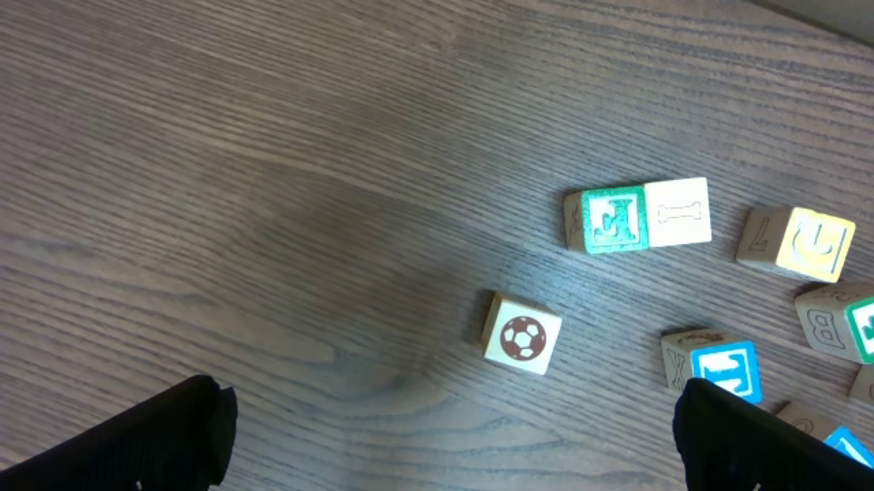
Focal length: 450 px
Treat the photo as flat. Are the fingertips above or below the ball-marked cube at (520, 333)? below
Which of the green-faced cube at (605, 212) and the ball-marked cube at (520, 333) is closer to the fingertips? ball-marked cube
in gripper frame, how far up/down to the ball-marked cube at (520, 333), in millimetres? 57 down
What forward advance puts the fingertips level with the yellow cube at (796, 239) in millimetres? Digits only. 118
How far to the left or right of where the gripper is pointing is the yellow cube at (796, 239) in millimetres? 171 to the right
